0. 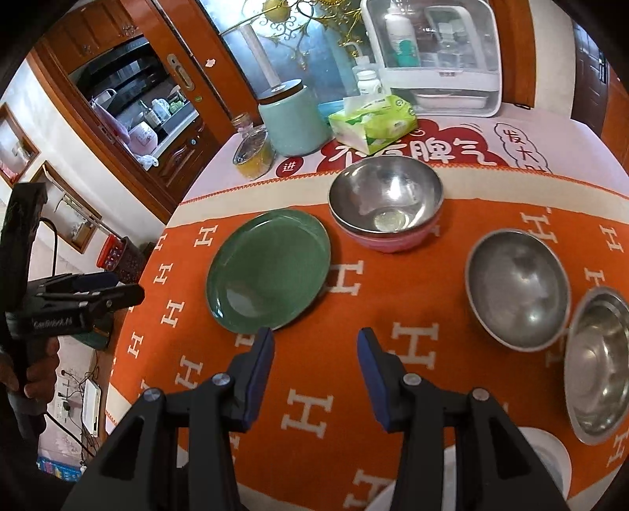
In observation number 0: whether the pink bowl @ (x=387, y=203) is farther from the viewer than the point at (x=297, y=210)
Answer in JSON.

{"answer": false}

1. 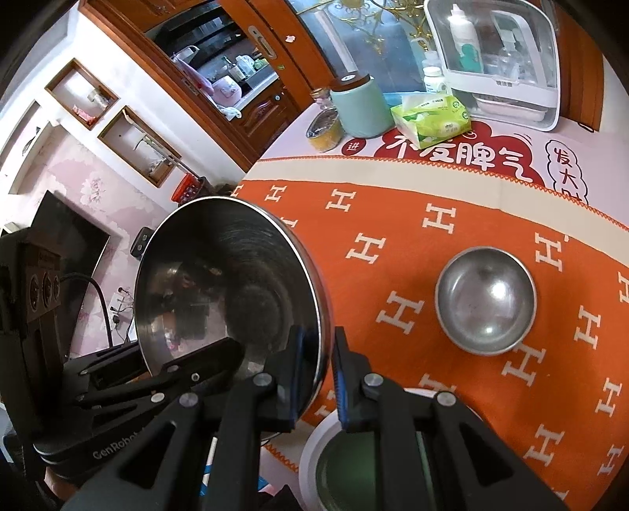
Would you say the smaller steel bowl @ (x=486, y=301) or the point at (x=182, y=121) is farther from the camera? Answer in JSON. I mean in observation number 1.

{"answer": "point at (x=182, y=121)"}

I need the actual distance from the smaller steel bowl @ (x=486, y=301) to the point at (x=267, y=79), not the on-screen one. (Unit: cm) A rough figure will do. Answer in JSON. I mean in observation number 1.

{"answer_cm": 178}

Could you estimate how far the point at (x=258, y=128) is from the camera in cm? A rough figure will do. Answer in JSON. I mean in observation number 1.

{"answer_cm": 132}

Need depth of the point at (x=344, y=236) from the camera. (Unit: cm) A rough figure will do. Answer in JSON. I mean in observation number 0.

{"answer_cm": 29}

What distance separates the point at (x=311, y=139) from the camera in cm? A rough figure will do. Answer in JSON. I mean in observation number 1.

{"answer_cm": 48}

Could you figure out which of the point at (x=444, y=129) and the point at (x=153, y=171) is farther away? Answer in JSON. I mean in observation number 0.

{"answer": "point at (x=153, y=171)"}

